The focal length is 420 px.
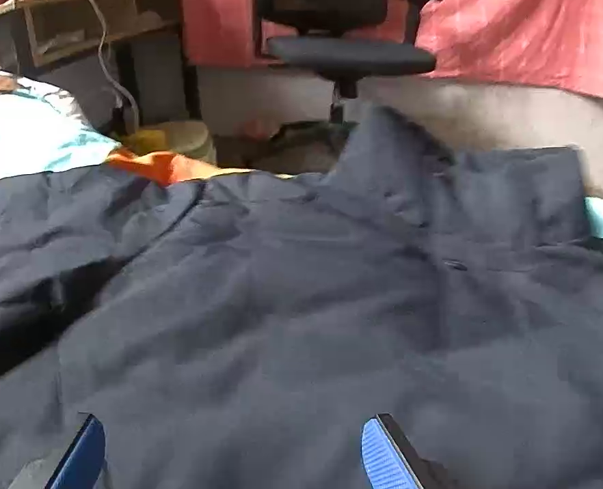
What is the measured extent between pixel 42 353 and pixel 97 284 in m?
0.050

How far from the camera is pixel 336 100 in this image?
1.374m

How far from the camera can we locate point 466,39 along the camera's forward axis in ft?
4.820

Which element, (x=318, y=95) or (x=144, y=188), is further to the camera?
(x=318, y=95)

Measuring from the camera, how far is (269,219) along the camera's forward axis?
278 millimetres

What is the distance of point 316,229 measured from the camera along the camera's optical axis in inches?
10.74

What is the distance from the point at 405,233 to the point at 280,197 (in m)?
0.097

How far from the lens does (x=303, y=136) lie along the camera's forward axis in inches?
58.50

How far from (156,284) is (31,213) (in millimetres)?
110

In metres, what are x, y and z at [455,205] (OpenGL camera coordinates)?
(0.131, 0.036, -0.340)

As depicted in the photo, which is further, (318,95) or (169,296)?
(318,95)

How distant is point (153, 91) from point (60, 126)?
148.7cm

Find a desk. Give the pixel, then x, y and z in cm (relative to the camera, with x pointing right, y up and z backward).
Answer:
(49, 26), at (-49.2, 48.4, -68.0)

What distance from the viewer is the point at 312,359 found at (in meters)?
0.175

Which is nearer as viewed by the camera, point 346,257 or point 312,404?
point 312,404

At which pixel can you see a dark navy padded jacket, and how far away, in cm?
(343,354), 17.9 cm

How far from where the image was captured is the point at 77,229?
22.9 centimetres

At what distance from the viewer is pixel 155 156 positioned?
41.1 cm

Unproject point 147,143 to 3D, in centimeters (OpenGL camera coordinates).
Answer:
(-31.6, 22.3, -83.1)

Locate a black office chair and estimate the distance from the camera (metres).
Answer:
(329, 13), 1.332 metres
